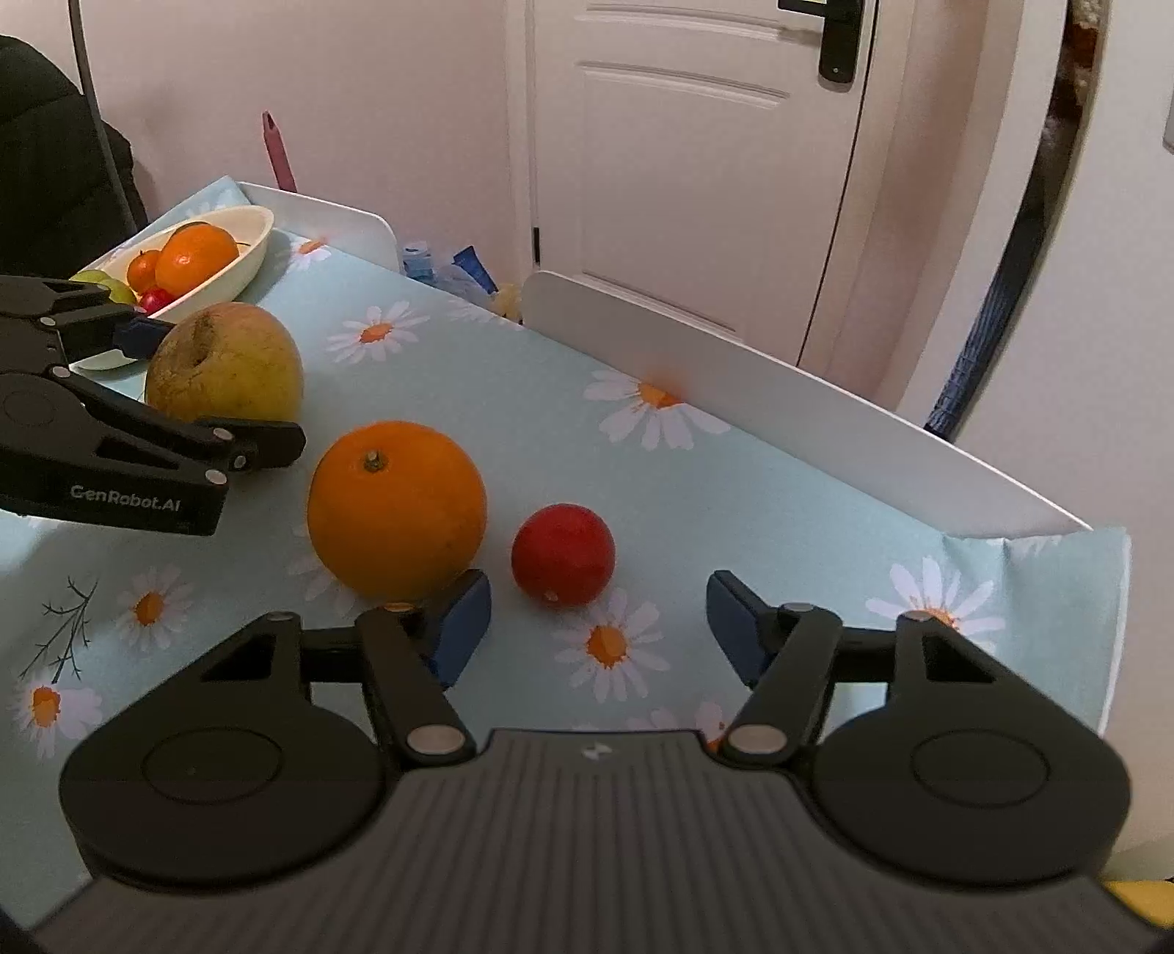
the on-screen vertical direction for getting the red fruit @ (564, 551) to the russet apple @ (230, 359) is up
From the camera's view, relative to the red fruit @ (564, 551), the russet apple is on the left.
